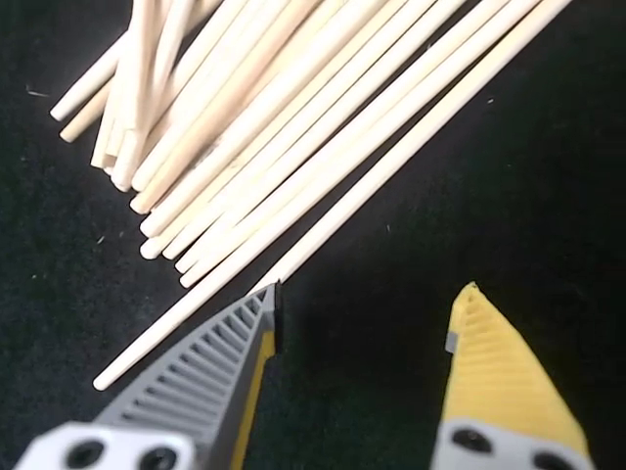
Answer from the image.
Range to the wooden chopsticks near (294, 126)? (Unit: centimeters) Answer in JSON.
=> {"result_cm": 13.6}
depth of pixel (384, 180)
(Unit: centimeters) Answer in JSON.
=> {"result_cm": 13.4}
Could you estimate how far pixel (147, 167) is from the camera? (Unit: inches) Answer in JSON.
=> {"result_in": 5.3}
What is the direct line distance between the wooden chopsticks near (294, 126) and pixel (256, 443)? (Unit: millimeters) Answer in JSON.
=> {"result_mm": 101}
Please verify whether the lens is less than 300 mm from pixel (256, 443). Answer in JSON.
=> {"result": true}
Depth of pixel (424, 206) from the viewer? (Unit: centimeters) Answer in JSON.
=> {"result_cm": 13.6}
